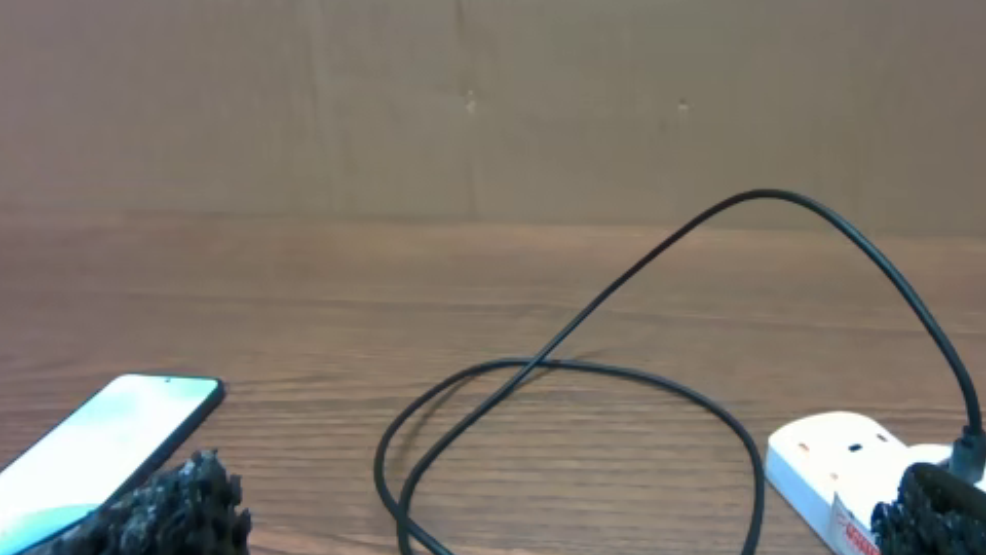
sideways move to the phone: left: 254 millimeters
